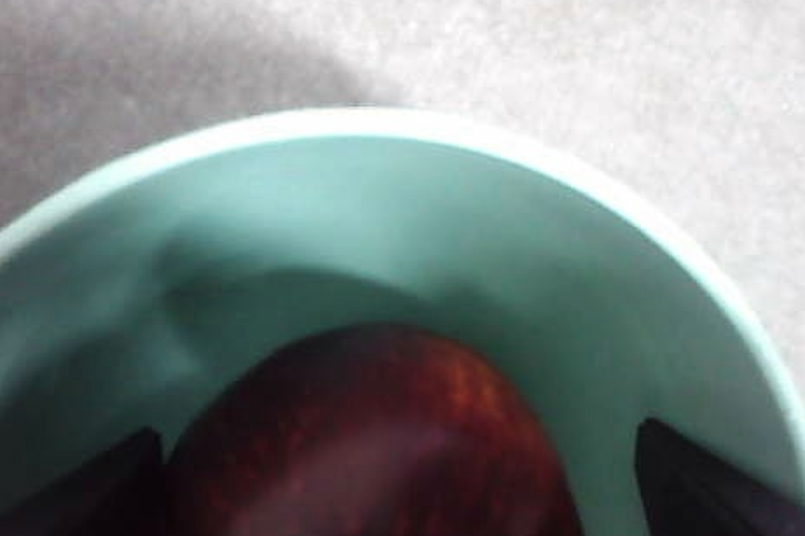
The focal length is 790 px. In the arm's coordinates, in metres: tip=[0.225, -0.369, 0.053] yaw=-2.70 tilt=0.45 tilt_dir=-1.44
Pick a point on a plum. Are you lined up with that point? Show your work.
Plum: at (374, 508)
Where the gripper would land: (408, 446)
Gap right in the picture ≈ -0.009 m
Gap up in the picture ≈ -0.002 m
Picture right, in the arm's axes = (cos(yaw), sin(yaw)) = (cos(-2.70), sin(-2.70)) = (-0.904, -0.427)
Picture up, in the arm's axes = (-sin(yaw), cos(yaw)) = (0.427, -0.904)
Move = gap right × picture right + gap up × picture up = -0.009 × (-0.904, -0.427) + (-0.002) × (0.427, -0.904) = (0.007, 0.006) m
Target = tip + move = (0.225, -0.369) + (0.007, 0.006) = (0.232, -0.363) m
Distance to move = √(0.007² + 0.006²) = 0.009 m
Lined up (within 0.02 m)? 0.009 < 0.02, so yes
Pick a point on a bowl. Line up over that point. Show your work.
Bowl: at (355, 196)
Where the gripper would land: (408, 446)
Gap right in the picture ≈ -0.009 m
Gap up in the picture ≈ 0.039 m
Picture right, in the arm's axes = (cos(yaw), sin(yaw)) = (cos(-2.70), sin(-2.70)) = (-0.904, -0.427)
Picture up, in the arm's axes = (-sin(yaw), cos(yaw)) = (0.427, -0.904)
Move = gap right × picture right + gap up × picture up = -0.009 × (-0.904, -0.427) + 0.039 × (0.427, -0.904) = (0.025, -0.031) m
Target = tip + move = (0.225, -0.369) + (0.025, -0.031) = (0.250, -0.400) m
Distance to move = √(0.025² + (-0.031)²) = 0.040 m
Lined up to begin with (within 0.02 m)? 0.040 ≥ 0.02, so no
